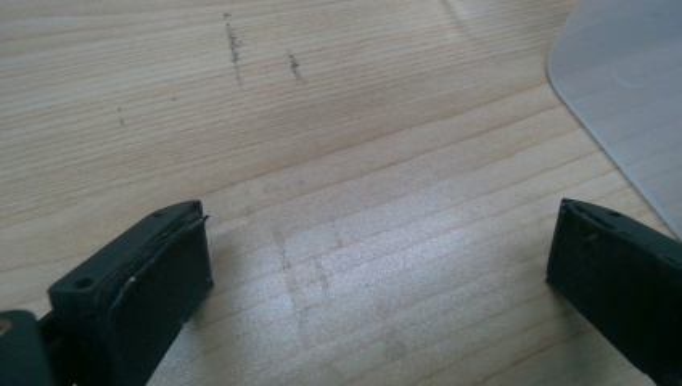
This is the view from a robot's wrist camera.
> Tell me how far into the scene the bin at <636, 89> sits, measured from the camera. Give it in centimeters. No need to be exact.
13 cm
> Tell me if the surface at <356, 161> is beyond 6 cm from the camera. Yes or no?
Yes
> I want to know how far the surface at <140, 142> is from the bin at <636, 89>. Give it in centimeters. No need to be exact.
18 cm
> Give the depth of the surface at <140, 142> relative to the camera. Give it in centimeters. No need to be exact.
12 cm
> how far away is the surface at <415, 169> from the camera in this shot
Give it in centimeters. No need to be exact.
11 cm
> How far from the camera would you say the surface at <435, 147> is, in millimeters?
117 mm
